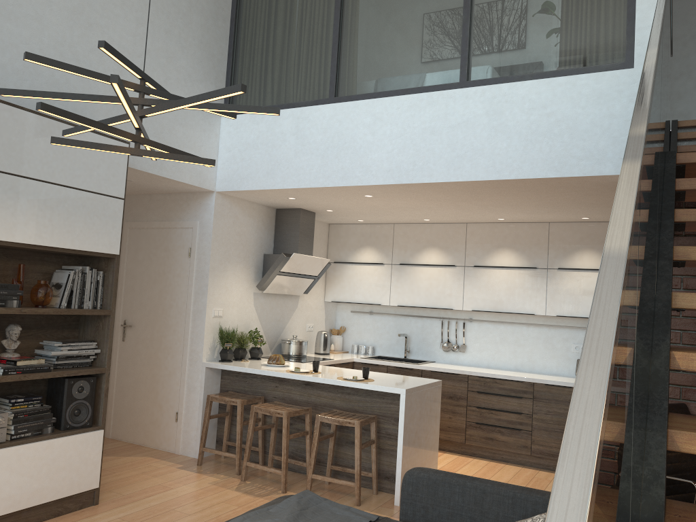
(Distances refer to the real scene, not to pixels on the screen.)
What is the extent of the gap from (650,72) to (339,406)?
4118 mm

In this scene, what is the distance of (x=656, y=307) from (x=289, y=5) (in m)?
4.53

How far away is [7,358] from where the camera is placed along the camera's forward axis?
3.66m

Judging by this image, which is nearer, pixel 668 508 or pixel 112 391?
pixel 668 508

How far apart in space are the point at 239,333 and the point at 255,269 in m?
0.70

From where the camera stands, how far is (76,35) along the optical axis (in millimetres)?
4214

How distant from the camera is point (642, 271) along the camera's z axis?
1.10 m

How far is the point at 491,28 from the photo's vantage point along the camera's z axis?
4455 mm

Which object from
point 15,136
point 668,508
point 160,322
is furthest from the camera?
point 160,322

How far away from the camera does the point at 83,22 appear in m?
4.27

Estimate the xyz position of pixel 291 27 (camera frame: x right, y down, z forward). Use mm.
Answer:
(-502, -2066, 5334)

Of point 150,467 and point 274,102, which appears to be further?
point 274,102

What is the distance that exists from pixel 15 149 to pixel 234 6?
9.51ft

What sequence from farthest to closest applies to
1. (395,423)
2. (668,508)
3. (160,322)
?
1. (160,322)
2. (395,423)
3. (668,508)

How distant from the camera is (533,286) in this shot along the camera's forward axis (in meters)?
6.13

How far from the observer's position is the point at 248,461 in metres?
4.78

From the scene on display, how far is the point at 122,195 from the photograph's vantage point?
13.7ft

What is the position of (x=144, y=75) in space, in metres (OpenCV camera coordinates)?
(-0.79, -0.72, 2.35)

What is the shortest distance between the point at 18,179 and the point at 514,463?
16.1 feet

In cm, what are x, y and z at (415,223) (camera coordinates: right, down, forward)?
(76, -42, 680)

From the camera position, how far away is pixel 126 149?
2.32 m

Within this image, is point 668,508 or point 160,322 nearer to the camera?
point 668,508

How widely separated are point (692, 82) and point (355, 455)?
6.28 m
